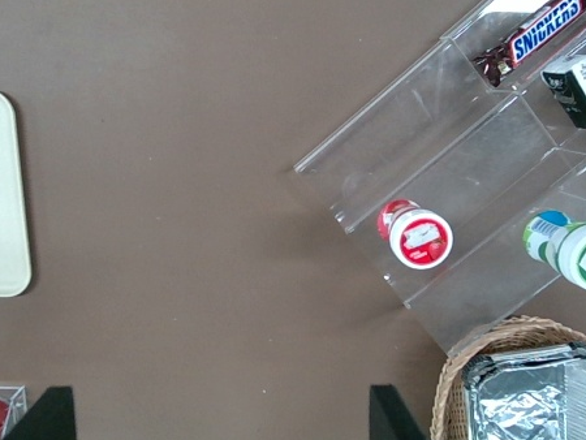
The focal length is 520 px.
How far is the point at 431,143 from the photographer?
0.611 metres

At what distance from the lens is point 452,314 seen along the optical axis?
63.7cm

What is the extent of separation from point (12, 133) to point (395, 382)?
568 millimetres

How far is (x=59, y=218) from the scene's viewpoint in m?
0.618

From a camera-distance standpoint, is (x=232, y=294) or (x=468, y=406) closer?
(x=468, y=406)

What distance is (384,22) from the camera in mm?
581

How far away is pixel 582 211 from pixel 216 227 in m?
0.415

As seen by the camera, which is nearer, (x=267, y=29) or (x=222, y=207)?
(x=267, y=29)

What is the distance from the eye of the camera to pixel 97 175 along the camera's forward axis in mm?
608

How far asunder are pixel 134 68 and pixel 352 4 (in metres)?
0.255

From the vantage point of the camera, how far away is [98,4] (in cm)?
56.5

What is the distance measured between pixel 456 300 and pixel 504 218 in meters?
0.113

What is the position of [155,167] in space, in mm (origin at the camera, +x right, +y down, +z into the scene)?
(-165, -63, 609)

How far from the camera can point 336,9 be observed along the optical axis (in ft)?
1.888

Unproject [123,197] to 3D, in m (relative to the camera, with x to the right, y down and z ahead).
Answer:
(-0.206, -0.028, 0.615)

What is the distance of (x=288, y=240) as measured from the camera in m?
0.633

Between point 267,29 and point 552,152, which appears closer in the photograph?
point 267,29

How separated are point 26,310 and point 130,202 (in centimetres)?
20.1

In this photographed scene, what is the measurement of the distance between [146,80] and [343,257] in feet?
1.034

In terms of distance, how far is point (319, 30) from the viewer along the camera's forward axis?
1.904 ft

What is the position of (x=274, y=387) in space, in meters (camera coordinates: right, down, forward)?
(-0.025, 0.219, 0.679)
